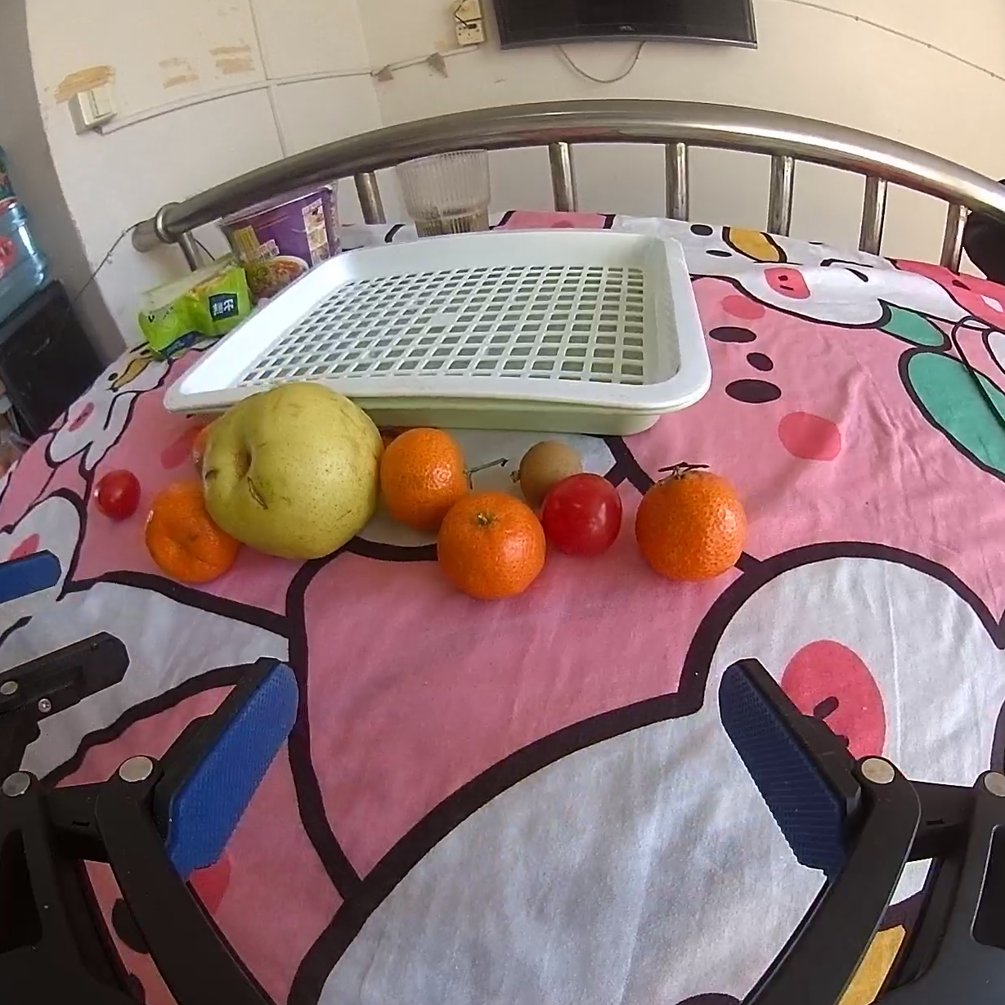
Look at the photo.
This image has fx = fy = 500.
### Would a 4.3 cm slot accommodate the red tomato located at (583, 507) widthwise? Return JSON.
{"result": true}

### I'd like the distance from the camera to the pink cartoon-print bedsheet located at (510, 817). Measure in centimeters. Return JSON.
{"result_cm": 12.4}

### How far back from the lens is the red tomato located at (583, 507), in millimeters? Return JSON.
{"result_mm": 171}

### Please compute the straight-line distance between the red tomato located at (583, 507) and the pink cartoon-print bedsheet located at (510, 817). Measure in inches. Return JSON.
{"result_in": 4.0}

